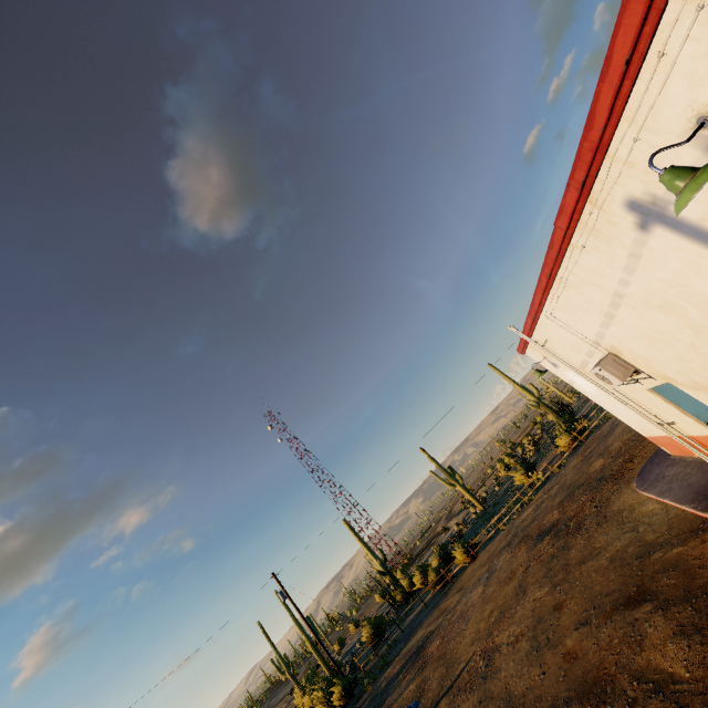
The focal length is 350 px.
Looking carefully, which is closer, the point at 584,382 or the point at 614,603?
the point at 614,603

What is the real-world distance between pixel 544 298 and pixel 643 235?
3166mm

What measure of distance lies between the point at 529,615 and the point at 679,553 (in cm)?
500

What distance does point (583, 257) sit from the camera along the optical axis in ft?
17.4

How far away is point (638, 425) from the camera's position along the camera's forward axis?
9977 mm

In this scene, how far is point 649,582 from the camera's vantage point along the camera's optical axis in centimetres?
698

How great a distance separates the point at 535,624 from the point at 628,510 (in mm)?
4054

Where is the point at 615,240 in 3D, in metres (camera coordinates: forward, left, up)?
(4.55, -3.37, 1.46)

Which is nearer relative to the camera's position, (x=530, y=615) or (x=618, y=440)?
(x=530, y=615)

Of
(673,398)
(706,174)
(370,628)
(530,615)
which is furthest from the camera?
(370,628)

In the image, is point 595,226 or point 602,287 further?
point 602,287

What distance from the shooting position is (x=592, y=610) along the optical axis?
782cm

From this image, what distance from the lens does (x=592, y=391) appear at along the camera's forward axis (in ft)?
33.9

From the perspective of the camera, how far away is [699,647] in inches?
198

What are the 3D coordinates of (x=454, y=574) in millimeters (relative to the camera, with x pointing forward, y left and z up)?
(24125, -6823, -15040)

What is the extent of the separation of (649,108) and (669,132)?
28 cm

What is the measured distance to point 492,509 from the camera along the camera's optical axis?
3562cm

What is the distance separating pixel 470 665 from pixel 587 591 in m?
4.97

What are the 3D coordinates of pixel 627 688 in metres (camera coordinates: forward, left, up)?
(5.55, -4.29, -5.25)

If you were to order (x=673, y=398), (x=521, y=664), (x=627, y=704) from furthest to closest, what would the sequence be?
(x=521, y=664), (x=673, y=398), (x=627, y=704)

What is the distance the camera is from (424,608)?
24.8 metres

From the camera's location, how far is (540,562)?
1237 cm

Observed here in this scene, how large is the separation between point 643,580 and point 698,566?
1245 millimetres
